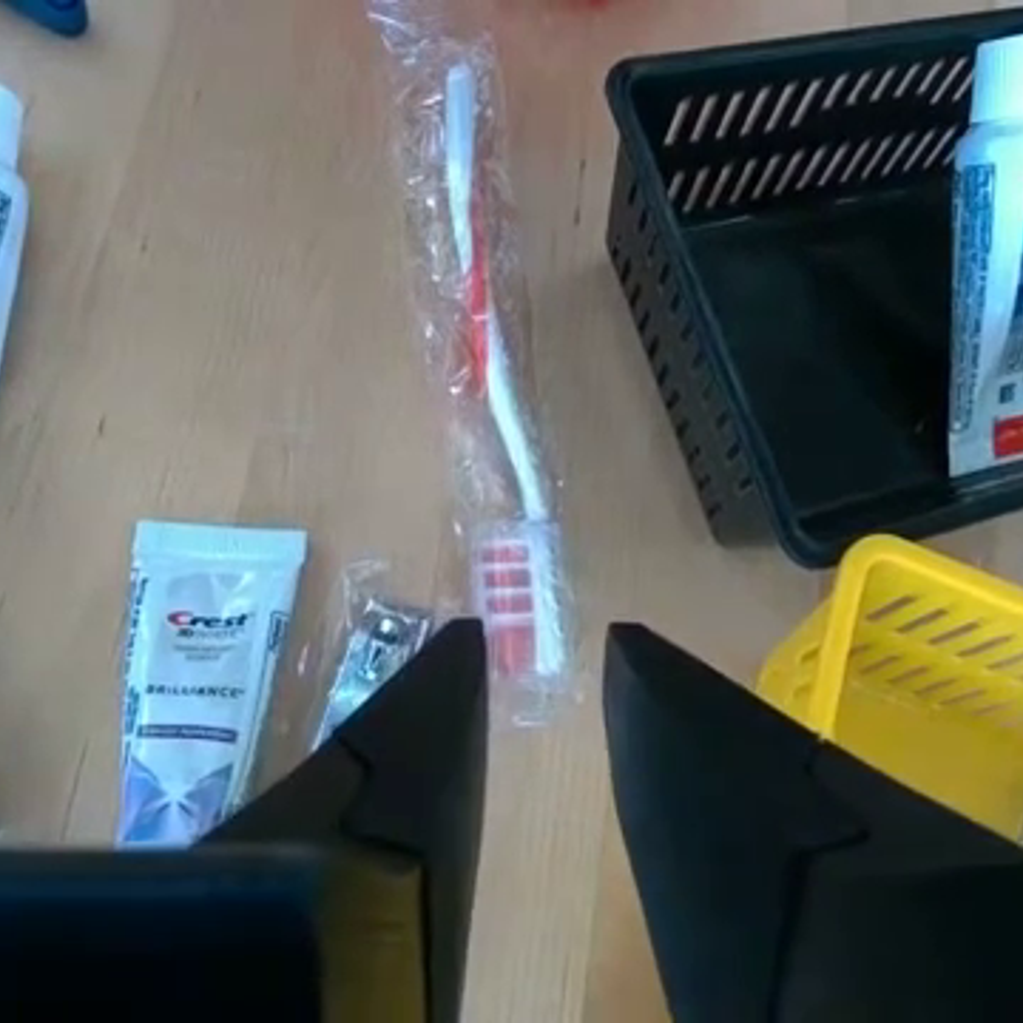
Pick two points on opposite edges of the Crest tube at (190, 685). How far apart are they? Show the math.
True size ~ 3.0 cm
Edge pixels: (123, 680), (271, 692)
Size in pixels = sqrt((271 - 123)**2 + (692 - 680)**2) = 148 px
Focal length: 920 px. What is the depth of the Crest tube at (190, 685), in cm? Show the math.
Distance from the camera = focal length * true size / size in pixels = 920 * 3.0 / 148 = 18.6 cm
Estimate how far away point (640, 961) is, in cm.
19.4
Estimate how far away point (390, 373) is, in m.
0.22
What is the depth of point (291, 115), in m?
0.24
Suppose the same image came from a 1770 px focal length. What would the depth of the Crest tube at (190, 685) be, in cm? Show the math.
Distance from the camera = focal length * true size / size in pixels = 1770 * 3.0 / 148 = 35.9 cm
